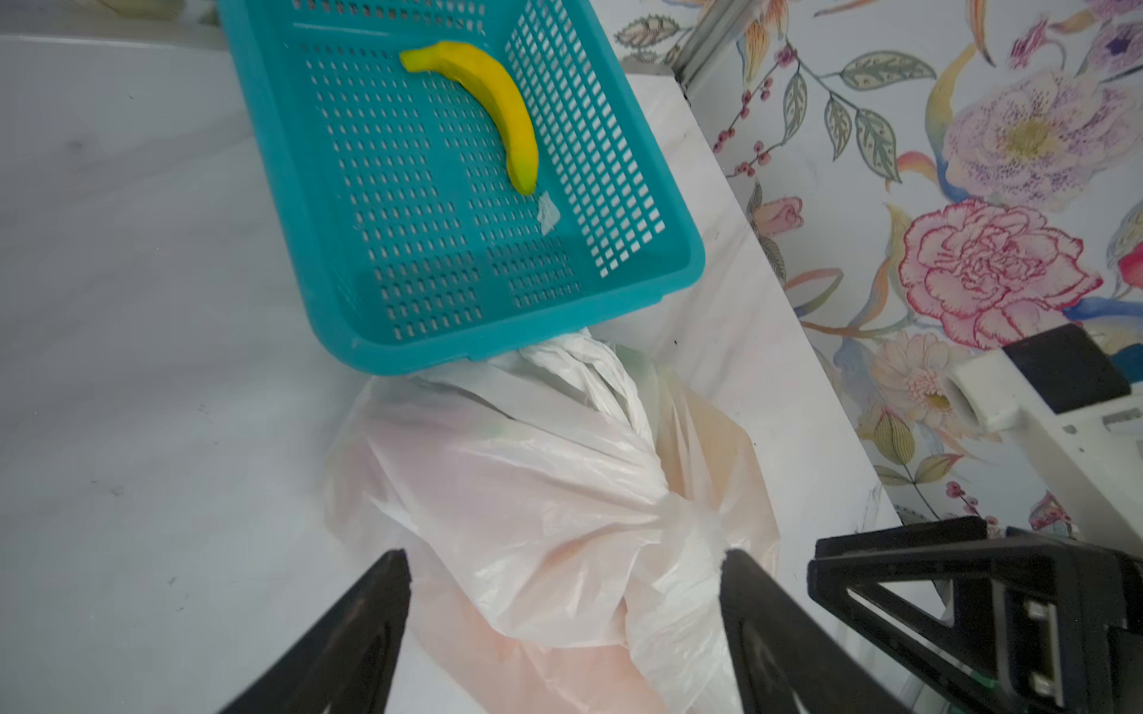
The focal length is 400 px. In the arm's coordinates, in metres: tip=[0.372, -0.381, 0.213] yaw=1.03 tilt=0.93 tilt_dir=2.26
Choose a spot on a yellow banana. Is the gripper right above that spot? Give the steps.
Yellow banana: pixel (458, 60)
Going straight down, the gripper lands at: (463, 552)
Error right in the image ≈ -0.029 m
Error up in the image ≈ 0.373 m
Image right, in the arm's axes = (cos(yaw), sin(yaw)) = (cos(1.03), sin(1.03)) = (0.515, 0.857)
Image up, in the arm's axes = (-sin(yaw), cos(yaw)) = (-0.857, 0.515)
Move = error right · image right + error up · image up = -0.029 · (0.515, 0.857) + 0.373 · (-0.857, 0.515) = (-0.335, 0.167) m
Target = tip + move = (0.372, -0.381) + (-0.335, 0.167) = (0.037, -0.214) m
Distance to move = √((-0.335)² + 0.167²) = 0.374 m
Lined up (within 0.02 m)? 0.374 ≥ 0.02, so no
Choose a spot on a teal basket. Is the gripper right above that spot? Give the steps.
Teal basket: pixel (434, 278)
Going straight down, the gripper lands at: (463, 552)
Error right in the image ≈ -0.023 m
Error up in the image ≈ 0.180 m
Image right, in the arm's axes = (cos(yaw), sin(yaw)) = (cos(1.03), sin(1.03)) = (0.515, 0.857)
Image up, in the arm's axes = (-sin(yaw), cos(yaw)) = (-0.857, 0.515)
Move = error right · image right + error up · image up = -0.023 · (0.515, 0.857) + 0.180 · (-0.857, 0.515) = (-0.166, 0.073) m
Target = tip + move = (0.372, -0.381) + (-0.166, 0.073) = (0.206, -0.308) m
Distance to move = √((-0.166)² + 0.073²) = 0.181 m
Lined up (within 0.02 m)? 0.181 ≥ 0.02, so no
